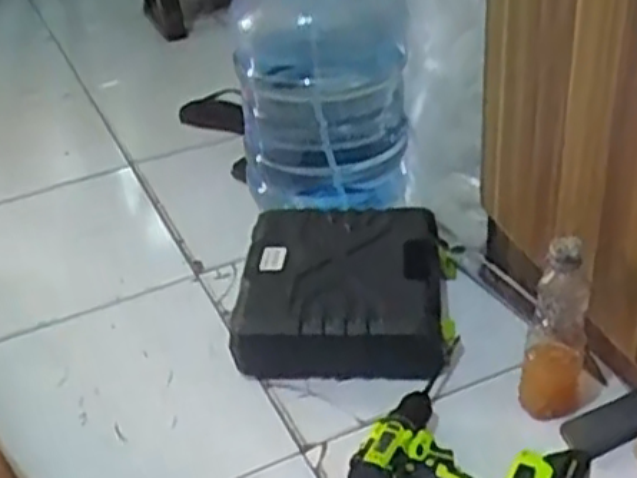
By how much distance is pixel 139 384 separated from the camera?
1.101m

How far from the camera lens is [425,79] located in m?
1.300

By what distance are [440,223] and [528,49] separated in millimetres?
324

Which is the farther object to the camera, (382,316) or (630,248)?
(382,316)

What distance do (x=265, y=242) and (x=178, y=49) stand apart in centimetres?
129.0

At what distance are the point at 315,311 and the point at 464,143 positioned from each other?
380 millimetres

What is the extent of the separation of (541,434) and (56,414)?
0.566 metres

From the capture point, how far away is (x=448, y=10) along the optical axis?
1.227 m

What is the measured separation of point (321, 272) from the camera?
44.26 inches

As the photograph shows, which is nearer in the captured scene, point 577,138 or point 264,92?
point 577,138

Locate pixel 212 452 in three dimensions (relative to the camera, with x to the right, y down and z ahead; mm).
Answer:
(-128, 258, 1059)

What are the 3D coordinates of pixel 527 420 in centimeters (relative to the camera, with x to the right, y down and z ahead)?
(24.7, 21.4, 103.3)

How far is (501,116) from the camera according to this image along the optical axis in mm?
1121

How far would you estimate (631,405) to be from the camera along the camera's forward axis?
1012mm

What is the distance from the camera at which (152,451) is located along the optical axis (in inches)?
41.20

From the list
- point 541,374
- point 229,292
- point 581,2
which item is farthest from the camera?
point 229,292

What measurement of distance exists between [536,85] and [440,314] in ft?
1.010

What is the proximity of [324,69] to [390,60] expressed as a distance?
10.1 centimetres

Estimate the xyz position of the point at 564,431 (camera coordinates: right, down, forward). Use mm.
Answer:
(281, 220, 997)

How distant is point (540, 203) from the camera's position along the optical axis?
1.064m

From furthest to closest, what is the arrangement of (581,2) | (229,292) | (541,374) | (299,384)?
(229,292), (299,384), (541,374), (581,2)

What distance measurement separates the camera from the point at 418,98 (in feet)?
4.313

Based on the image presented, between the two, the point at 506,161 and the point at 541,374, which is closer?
the point at 541,374
